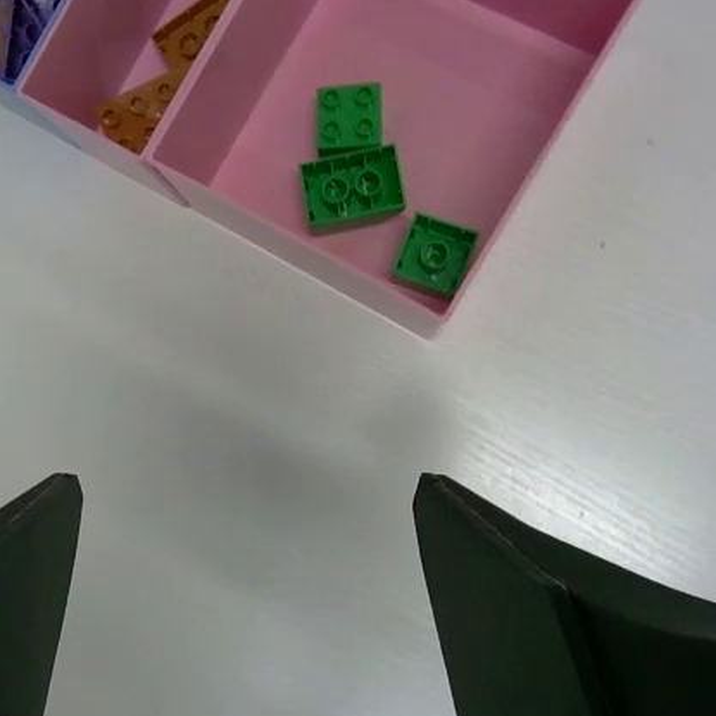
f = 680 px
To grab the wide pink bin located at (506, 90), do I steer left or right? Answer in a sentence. Horizontally, the wide pink bin located at (506, 90) is offset from the gripper to the right.
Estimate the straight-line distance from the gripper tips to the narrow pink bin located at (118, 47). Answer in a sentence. Distance from the claw tips to the narrow pink bin located at (118, 47) is estimated at 11.7 inches.
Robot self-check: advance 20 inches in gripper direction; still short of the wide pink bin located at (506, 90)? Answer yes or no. No.
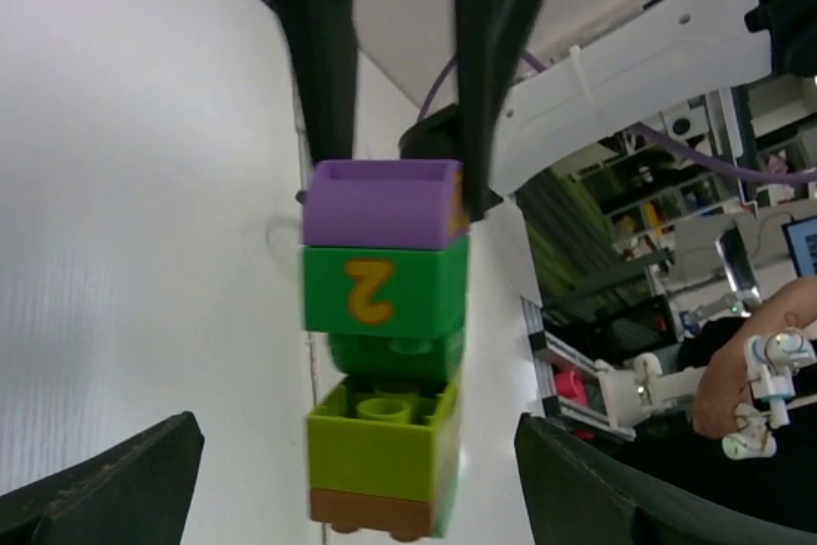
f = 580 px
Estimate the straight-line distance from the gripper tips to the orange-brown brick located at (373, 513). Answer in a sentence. Distance from the claw tips to the orange-brown brick located at (373, 513) is estimated at 0.9 inches.
